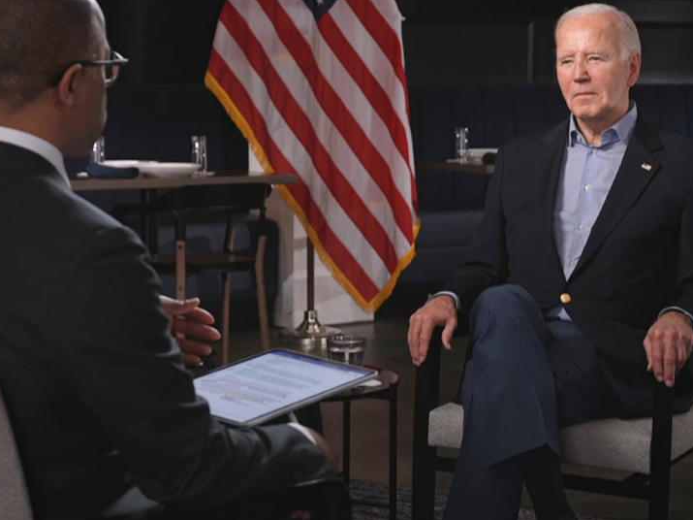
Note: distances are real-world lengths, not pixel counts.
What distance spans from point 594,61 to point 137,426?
176 centimetres

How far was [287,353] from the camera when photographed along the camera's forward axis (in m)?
2.25

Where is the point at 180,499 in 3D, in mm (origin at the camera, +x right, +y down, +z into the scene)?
(-193, 278, 1567)

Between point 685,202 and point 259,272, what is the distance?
2886 millimetres

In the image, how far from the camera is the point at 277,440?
1692 mm

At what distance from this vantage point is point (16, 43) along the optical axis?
1494mm

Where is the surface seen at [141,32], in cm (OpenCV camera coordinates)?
(-105, -117, 688)

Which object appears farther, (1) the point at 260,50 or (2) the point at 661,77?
(2) the point at 661,77

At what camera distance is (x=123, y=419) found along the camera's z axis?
148cm

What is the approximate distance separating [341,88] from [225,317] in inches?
47.7

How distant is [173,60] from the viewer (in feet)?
22.9

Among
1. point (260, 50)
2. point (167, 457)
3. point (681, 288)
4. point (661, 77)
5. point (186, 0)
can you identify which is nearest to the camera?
point (167, 457)

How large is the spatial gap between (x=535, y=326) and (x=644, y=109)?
5.15 meters

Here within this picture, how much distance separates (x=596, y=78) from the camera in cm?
294

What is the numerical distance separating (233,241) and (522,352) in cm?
349

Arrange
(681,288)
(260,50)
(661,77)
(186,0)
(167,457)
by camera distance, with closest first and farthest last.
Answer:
(167,457), (681,288), (260,50), (186,0), (661,77)

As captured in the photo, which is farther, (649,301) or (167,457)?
(649,301)

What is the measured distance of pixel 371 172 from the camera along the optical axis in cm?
599

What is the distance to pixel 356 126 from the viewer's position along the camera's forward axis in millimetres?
5940

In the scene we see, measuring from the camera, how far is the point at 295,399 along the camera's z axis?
79.0 inches

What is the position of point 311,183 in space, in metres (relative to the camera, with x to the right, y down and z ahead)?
(-0.15, -0.33, 5.93)

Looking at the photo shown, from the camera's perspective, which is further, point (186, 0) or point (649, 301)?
point (186, 0)

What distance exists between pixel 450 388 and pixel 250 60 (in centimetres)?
172
